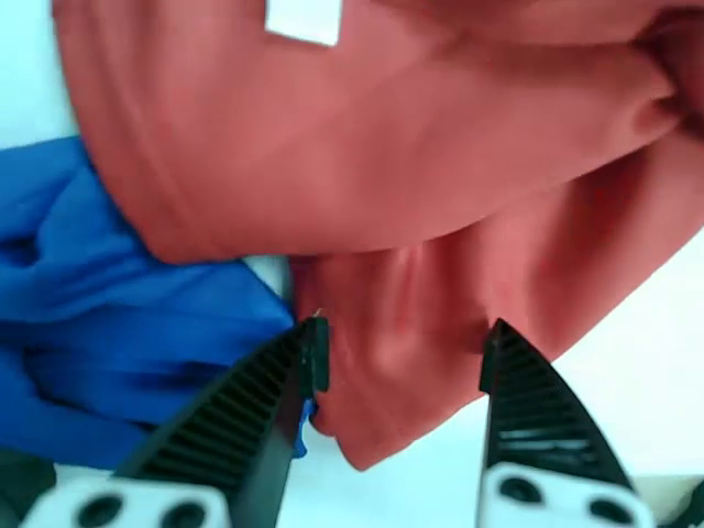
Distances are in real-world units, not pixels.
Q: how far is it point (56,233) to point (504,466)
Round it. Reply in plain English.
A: Measured point to point, point (56,233) and point (504,466) are 12 cm apart.
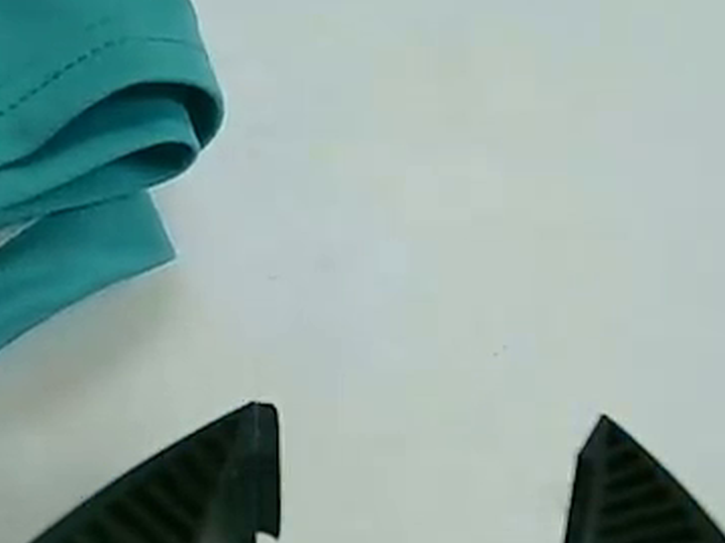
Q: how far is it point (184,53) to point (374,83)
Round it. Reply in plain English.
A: Measured point to point, point (184,53) and point (374,83) are 7 cm apart.
